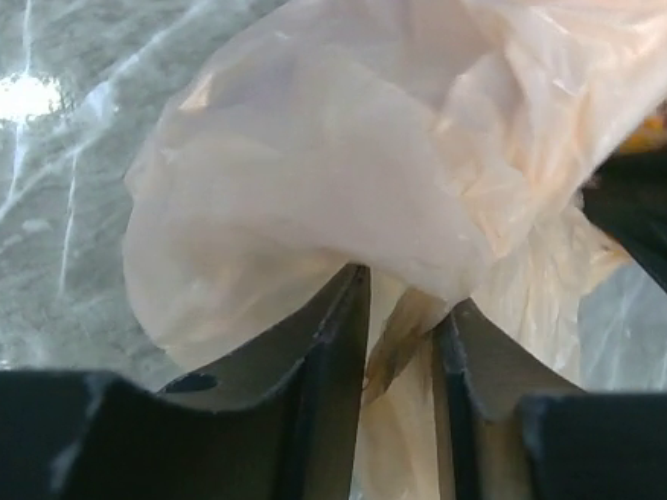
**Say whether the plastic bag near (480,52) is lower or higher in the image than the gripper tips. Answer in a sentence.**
The plastic bag near (480,52) is higher in the image.

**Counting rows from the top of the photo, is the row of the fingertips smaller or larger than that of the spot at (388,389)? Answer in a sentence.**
The row number is smaller for the fingertips.

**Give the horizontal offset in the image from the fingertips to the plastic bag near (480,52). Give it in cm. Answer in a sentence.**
Laterally, the plastic bag near (480,52) lies away from the gripper tips by 1.9 centimetres to the right.

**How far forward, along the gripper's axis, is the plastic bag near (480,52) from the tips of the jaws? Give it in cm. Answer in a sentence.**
Moving straight along its axis, the tool tip reaches the level of the plastic bag near (480,52) after 3.9 centimetres.

